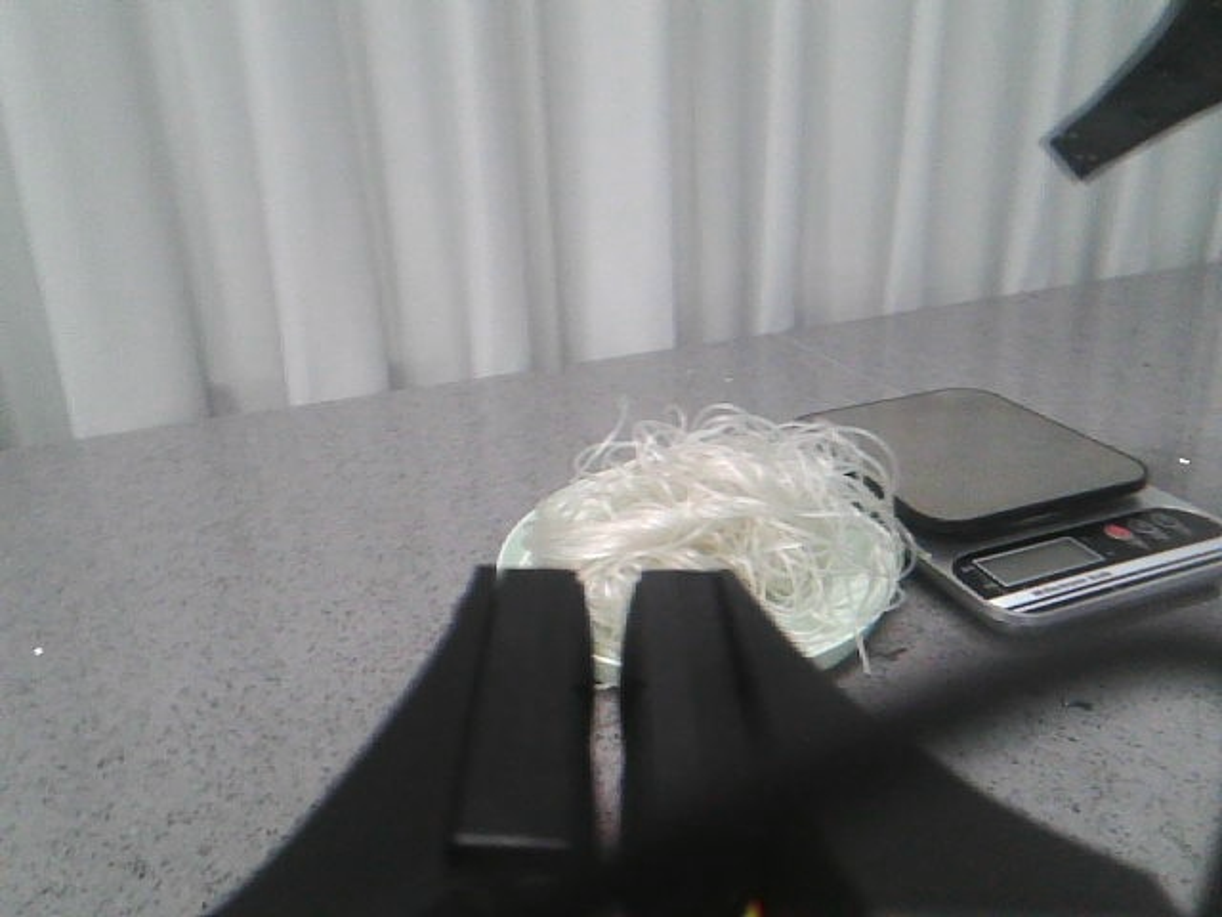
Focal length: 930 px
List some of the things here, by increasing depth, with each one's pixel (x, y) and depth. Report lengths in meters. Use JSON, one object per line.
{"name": "white shredded noodle pile", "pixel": [800, 512], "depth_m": 0.398}
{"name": "digital kitchen scale", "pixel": [1024, 518], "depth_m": 0.440}
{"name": "pale green plate", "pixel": [512, 554], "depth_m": 0.452}
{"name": "white curtain", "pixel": [209, 207], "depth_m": 0.681}

